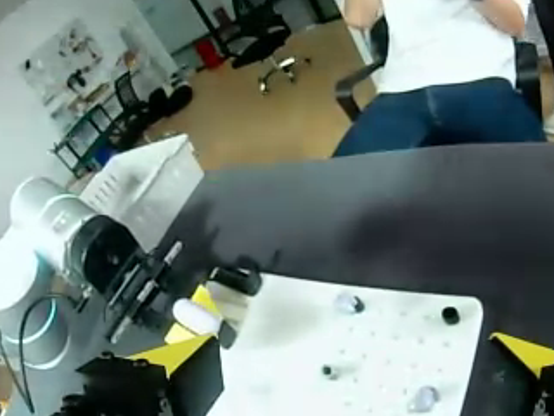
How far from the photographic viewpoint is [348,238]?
361 millimetres

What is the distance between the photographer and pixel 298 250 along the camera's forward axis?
389 millimetres

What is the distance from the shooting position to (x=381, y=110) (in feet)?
2.958

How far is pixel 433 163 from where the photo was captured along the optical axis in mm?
365

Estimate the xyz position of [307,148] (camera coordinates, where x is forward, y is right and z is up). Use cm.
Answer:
(205.3, 16.6, 33.6)

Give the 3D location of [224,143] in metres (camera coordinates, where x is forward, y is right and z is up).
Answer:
(2.741, -0.410, 0.484)

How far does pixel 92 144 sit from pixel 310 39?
8.566 feet

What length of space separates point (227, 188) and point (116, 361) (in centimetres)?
49.6

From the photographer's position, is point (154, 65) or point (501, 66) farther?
point (154, 65)

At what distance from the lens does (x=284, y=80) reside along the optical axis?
118.63 inches

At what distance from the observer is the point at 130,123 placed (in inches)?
146.02

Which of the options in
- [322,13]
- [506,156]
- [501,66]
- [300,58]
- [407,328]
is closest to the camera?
[407,328]

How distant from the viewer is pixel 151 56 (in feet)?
14.766

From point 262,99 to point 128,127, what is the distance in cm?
166.2

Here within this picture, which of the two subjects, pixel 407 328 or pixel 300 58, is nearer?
pixel 407 328

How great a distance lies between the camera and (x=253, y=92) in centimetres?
320.9

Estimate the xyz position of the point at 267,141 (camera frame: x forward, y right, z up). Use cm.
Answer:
(238.1, -7.0, 43.2)

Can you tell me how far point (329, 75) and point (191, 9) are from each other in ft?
8.646

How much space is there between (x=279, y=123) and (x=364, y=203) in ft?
7.064

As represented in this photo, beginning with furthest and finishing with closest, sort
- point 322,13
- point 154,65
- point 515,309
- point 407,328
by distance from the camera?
point 154,65 → point 322,13 → point 407,328 → point 515,309

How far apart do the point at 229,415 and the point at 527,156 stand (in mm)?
375

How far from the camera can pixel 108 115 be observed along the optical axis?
3.998 meters

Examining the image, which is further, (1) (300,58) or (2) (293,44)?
(2) (293,44)
